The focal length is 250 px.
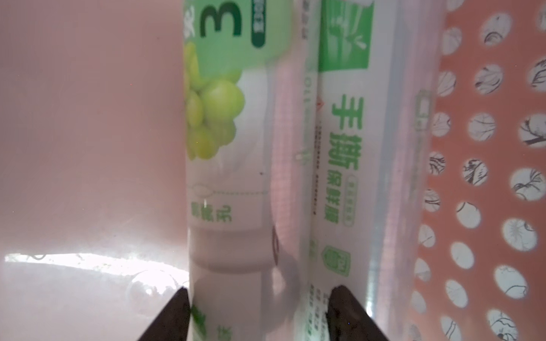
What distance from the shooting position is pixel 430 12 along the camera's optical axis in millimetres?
83

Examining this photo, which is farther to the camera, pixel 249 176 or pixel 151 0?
pixel 151 0

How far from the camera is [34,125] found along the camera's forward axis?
100 millimetres

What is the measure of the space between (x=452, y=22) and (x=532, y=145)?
46 millimetres

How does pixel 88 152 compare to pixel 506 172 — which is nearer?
pixel 506 172

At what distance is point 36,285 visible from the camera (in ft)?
0.369

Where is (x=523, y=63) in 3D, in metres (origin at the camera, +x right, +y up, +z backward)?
(0.070, 0.028, -0.073)

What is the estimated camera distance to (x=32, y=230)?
0.353 ft

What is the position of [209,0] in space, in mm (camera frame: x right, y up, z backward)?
(-18, 45, -69)

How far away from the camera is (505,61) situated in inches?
3.00

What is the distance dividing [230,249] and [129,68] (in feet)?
0.271

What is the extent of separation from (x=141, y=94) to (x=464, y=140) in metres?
0.125

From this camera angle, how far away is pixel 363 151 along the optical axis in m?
0.089

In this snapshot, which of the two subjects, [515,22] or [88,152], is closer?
[515,22]

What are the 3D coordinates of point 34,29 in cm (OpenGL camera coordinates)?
(-9.4, 5.2, -9.3)

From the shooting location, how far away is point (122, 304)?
0.406ft

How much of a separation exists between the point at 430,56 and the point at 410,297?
3.49 inches

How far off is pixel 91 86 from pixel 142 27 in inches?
1.23

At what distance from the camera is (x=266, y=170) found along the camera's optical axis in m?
0.078

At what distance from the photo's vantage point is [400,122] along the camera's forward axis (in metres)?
0.087

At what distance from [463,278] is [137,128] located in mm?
139
